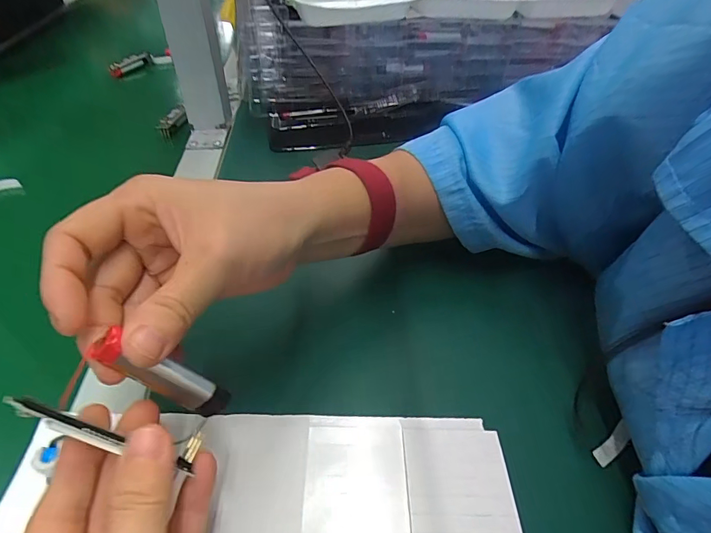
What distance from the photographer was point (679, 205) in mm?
174

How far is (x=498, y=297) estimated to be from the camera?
0.308 meters

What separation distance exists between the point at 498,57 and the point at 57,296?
45.1cm

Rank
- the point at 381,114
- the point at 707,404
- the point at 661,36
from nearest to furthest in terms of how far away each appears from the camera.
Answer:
the point at 707,404, the point at 661,36, the point at 381,114

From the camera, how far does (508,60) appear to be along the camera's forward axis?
1.491 ft

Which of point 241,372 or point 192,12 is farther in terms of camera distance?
point 192,12

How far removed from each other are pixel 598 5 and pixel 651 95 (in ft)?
1.041

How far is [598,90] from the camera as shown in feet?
0.744

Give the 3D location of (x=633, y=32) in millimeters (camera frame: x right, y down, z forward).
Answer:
(141, -119, 226)

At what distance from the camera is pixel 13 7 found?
0.854m

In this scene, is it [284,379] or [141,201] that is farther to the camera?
[284,379]

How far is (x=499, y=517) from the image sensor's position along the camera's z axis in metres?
0.198

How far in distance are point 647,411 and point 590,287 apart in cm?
11.3

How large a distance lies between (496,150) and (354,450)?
0.196 m

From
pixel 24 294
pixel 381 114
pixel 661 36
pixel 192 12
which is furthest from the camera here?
pixel 24 294

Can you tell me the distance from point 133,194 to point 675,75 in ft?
0.760

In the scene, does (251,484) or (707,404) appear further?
(251,484)

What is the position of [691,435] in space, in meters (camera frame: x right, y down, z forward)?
(0.129, 0.065, 0.172)

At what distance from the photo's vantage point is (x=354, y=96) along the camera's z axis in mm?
443

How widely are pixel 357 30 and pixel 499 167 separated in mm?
221

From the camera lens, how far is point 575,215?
0.852 ft

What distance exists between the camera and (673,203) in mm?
176

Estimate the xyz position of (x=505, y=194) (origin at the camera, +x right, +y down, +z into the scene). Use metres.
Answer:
(0.091, -0.044, 0.267)
